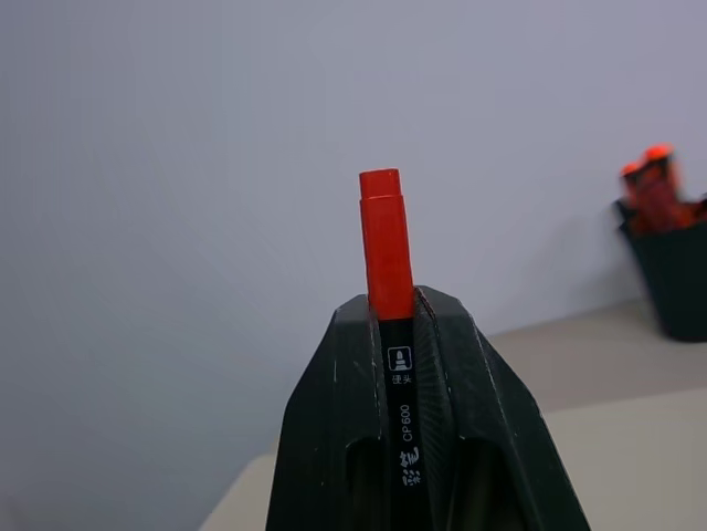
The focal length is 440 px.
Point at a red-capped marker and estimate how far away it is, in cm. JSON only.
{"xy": [384, 238], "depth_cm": 9.6}
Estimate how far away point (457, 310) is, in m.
0.082
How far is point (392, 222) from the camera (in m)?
0.096
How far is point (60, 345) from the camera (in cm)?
82.5
